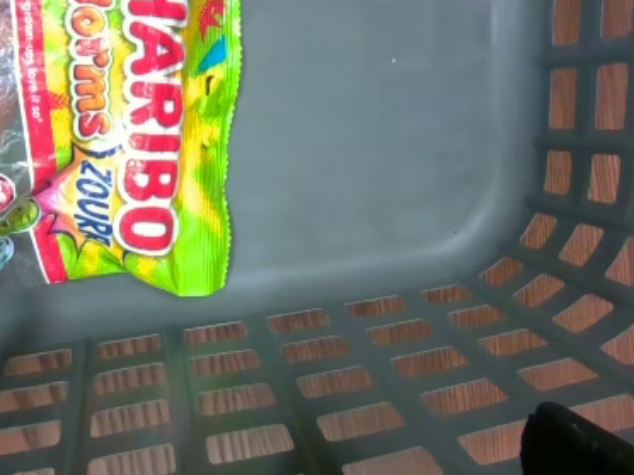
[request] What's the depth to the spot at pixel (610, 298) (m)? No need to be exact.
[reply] 0.22 meters.
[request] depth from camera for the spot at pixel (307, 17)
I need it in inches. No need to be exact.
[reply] 9 inches.
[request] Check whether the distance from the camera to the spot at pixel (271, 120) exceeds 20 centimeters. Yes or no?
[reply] Yes.
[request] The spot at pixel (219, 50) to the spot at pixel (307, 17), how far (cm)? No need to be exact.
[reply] 4 centimeters.
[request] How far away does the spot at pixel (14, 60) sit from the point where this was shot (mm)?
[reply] 177 millimeters.
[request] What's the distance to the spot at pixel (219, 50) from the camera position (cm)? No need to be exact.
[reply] 22 centimeters.
